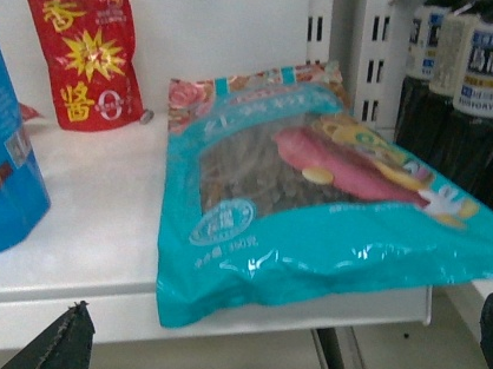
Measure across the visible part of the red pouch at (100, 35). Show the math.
Actual span ≈ 9.5 cm
Opposite edges: (43, 50), (133, 28)
Span in the image = √((133 − 43)² + (50 − 28)²) = 93 px
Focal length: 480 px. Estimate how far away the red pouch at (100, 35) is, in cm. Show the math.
Distance from the camera = focal length × actual span ÷ span in the image = 480 × 9.5 ÷ 93 = 49.0 cm
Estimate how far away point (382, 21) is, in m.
0.553
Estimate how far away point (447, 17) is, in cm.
44.9
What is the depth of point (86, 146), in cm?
48.5
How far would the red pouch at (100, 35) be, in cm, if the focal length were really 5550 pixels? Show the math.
Distance from the camera = focal length × actual span ÷ span in the image = 5550 × 9.5 ÷ 93 = 566.9 cm
